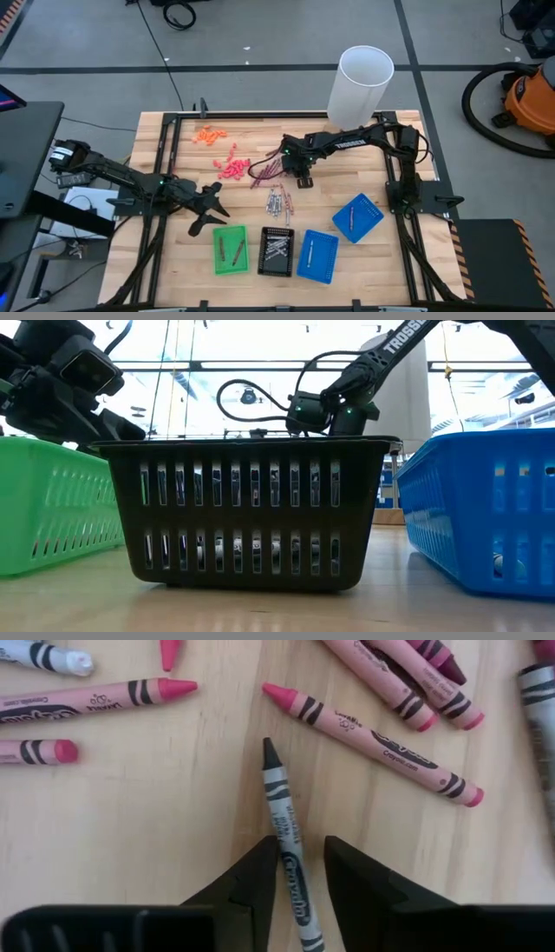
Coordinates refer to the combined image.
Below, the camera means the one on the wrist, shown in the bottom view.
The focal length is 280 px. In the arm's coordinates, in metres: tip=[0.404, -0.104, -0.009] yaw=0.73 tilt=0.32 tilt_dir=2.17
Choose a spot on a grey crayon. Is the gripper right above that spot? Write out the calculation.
Grey crayon: at (286, 844)
Going straight down, the gripper lands at: (304, 845)
Error right in the image ~ -0.008 m
Error up in the image ~ 0.002 m
Image right, in the arm's axes = (cos(yaw), sin(yaw)) = (cos(0.73), sin(0.73)) = (0.745, 0.667)
Image up, in the arm's axes = (-sin(yaw), cos(yaw)) = (-0.667, 0.745)
Move = error right * image right + error up * image up = -0.008 * (0.745, 0.667) + 0.002 * (-0.667, 0.745) = (-0.007, -0.004) m
Goal = tip + move = (0.404, -0.104) + (-0.007, -0.004) = (0.397, -0.108) m
Length of the move = sqrt((-0.007)**2 + (-0.004)**2) = 0.008 m
Lined up (within 0.02 m)? 0.008 < 0.02, so yes
